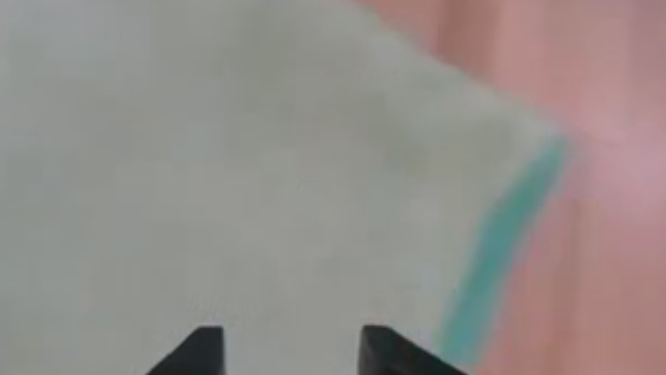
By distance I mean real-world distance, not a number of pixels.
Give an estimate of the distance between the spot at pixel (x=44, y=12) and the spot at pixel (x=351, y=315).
14.0 centimetres
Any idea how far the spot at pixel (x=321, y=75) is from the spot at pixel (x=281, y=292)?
7.8 centimetres
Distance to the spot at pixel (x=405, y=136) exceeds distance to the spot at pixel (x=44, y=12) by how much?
5.2 centimetres
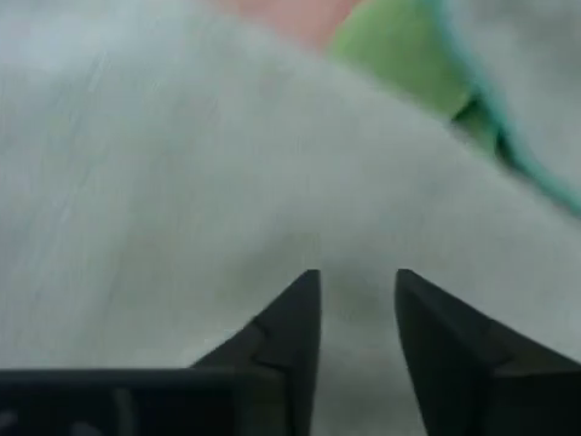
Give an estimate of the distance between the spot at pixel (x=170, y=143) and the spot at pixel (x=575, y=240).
13.0 centimetres
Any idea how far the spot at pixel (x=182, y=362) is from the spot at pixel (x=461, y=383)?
7.2 centimetres
